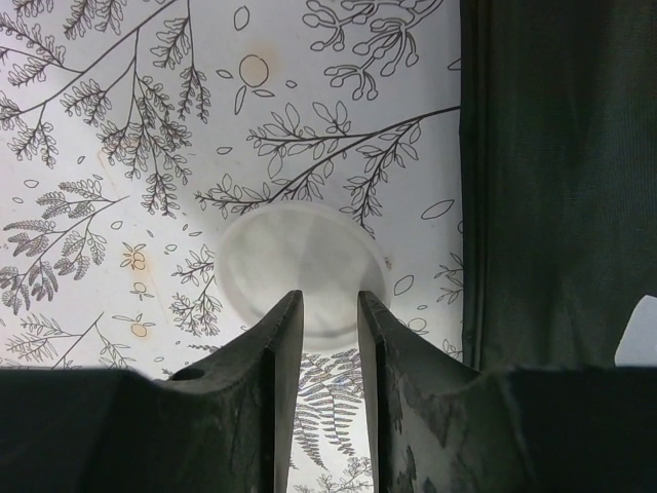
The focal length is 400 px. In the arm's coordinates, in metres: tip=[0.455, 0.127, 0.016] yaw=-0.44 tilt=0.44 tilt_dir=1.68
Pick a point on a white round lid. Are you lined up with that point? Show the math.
White round lid: at (298, 257)
Spot straight below the gripper: (331, 294)
Error right in the picture ≈ -0.012 m
Error up in the picture ≈ 0.015 m
Picture right, in the arm's axes = (cos(yaw), sin(yaw)) = (cos(-0.44), sin(-0.44)) = (0.905, -0.426)
Picture up, in the arm's axes = (-sin(yaw), cos(yaw)) = (0.426, 0.905)
Move = error right × picture right + error up × picture up = -0.012 × (0.905, -0.426) + 0.015 × (0.426, 0.905) = (-0.004, 0.019) m
New position = tip + move = (0.455, 0.127) + (-0.004, 0.019) = (0.451, 0.146) m
Length of the move = √((-0.004)² + 0.019²) = 0.019 m
Lined up (within 0.02 m)? 0.019 < 0.02, so yes
